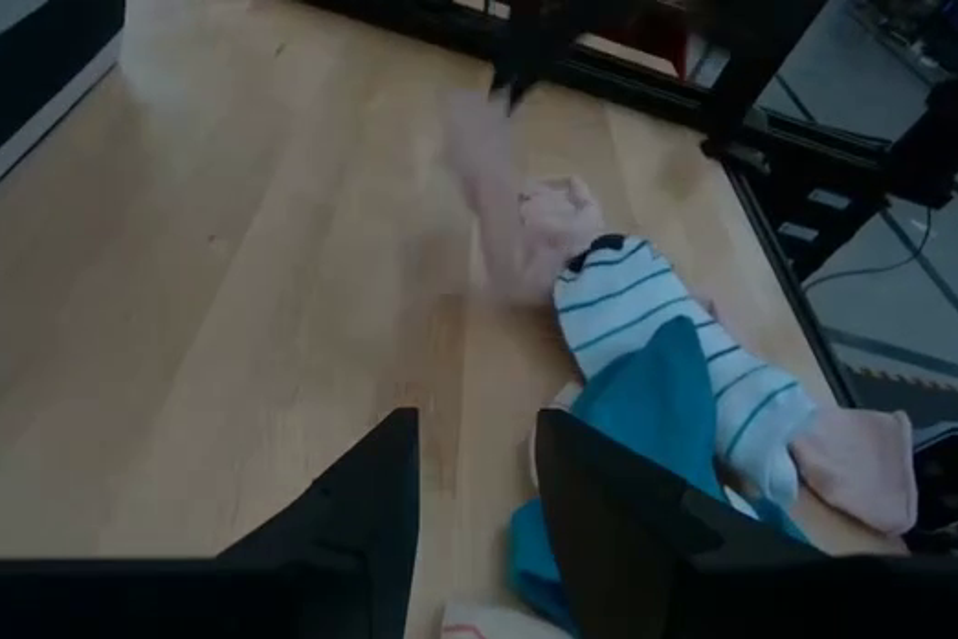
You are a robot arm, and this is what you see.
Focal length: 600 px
Q1. Measuring sideways from the pink garment at (852,448), which edge of the frame, left or right, could a ruler reach in the shortest distance? Return JSON.
A1. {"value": "right"}

Q2. In a selfie-style mirrored version of this photo, is the pink garment at (852,448) on the right side? Return JSON.
A2. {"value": "no"}

